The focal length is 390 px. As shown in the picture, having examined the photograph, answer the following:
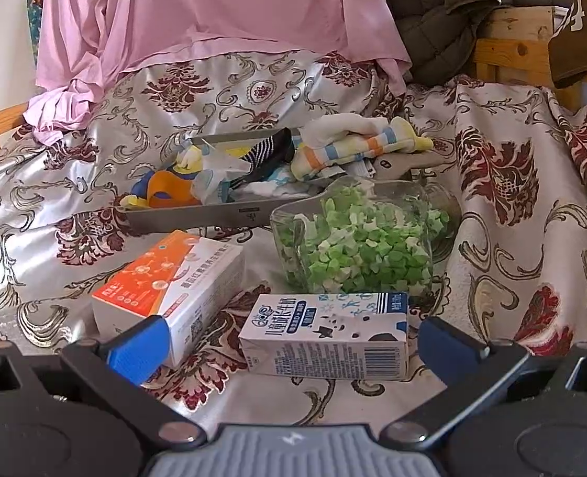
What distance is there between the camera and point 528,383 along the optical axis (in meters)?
0.07

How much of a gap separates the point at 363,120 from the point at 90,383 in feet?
1.33

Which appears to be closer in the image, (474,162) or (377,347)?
(377,347)

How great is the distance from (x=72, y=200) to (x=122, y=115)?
25.6cm

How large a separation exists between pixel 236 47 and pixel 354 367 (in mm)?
790

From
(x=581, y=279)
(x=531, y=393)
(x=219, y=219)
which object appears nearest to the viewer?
(x=531, y=393)

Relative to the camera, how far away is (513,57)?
560mm

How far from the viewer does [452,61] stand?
0.71 metres

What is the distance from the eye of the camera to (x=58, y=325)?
10.38 inches

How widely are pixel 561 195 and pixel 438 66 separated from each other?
59.0cm

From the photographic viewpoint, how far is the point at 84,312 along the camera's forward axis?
0.28 metres

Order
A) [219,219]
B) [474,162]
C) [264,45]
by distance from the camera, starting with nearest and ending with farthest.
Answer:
[474,162] < [219,219] < [264,45]

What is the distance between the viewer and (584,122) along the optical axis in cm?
33.1

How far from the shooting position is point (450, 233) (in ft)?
1.03

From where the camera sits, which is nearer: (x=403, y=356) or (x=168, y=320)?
(x=403, y=356)

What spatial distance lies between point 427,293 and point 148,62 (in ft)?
2.77

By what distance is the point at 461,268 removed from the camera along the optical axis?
26.5 cm

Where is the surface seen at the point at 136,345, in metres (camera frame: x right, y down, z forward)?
(-0.045, 0.031, 0.102)

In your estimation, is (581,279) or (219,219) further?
(219,219)

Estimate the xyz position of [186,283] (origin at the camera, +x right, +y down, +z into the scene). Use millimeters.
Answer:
(-81, 34, 285)

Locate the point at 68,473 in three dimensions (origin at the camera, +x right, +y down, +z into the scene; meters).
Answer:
(-0.032, 0.034, 0.042)

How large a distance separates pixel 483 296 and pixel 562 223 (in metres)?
0.08

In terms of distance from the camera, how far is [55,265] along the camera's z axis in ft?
1.23
